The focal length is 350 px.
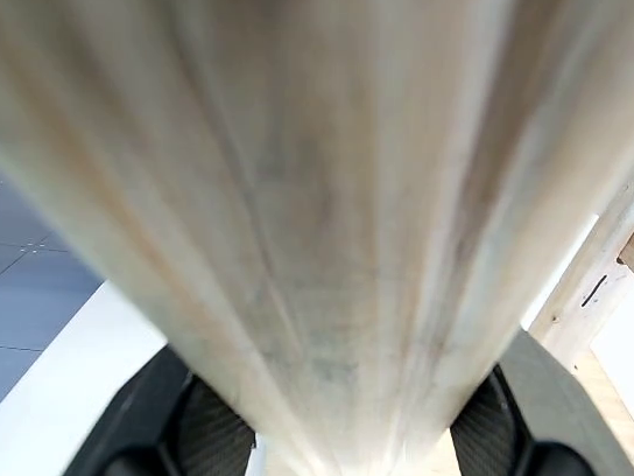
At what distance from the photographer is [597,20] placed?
0.214ft

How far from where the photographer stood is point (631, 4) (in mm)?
65

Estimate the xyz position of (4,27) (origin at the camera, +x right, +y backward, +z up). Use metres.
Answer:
(-0.048, -0.059, 0.032)

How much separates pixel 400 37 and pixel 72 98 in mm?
51

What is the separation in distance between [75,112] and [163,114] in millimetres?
16

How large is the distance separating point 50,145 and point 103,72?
1.7 centimetres

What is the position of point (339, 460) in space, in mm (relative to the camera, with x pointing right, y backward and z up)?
(5, -76, -50)

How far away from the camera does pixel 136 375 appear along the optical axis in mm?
66

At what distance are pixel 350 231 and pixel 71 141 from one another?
0.048 m

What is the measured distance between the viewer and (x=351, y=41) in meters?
0.054

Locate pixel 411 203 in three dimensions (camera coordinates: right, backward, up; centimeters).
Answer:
(1.8, -6.7, 0.7)

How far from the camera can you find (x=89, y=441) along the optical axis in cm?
6.0

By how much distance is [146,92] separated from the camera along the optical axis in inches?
2.21

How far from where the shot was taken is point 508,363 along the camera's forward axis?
59 mm

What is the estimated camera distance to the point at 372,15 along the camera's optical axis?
0.158ft

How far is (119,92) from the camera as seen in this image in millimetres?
57

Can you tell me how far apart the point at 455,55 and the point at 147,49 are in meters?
0.045
